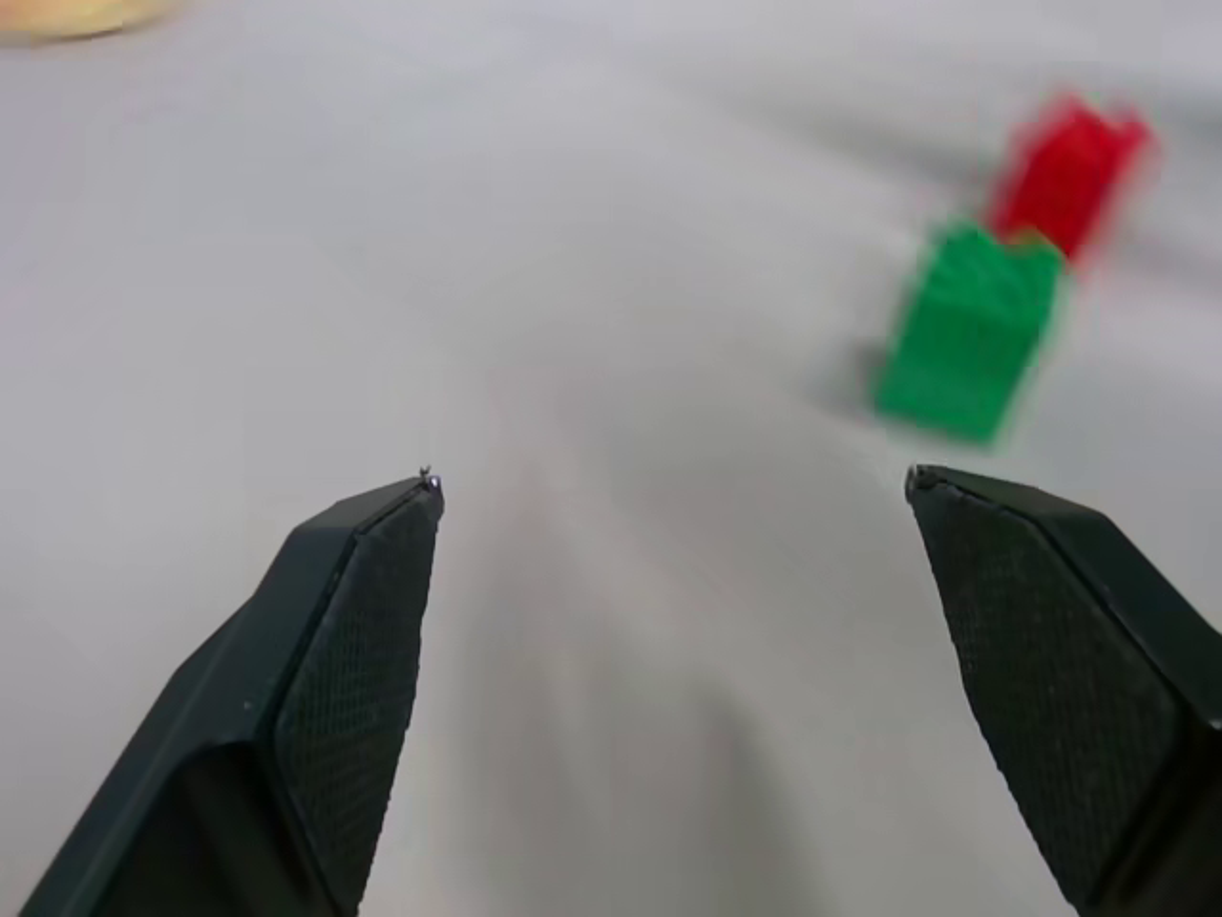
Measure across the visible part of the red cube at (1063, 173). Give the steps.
Actual span ≈ 3.3 cm
Edge pixels: (1016, 144), (1115, 205)
Span in the image = √((1115 − 1016)² + (205 − 144)²) = 116 px
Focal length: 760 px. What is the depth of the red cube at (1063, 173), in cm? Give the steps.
Depth = focal length × actual span ÷ span in the image = 760 × 3.3 ÷ 116 = 21.6 cm
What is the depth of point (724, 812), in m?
0.121
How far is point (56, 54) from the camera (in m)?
0.390
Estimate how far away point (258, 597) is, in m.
0.067
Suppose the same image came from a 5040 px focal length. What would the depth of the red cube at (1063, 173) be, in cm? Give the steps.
Depth = focal length × actual span ÷ span in the image = 5040 × 3.3 ÷ 116 = 143.4 cm
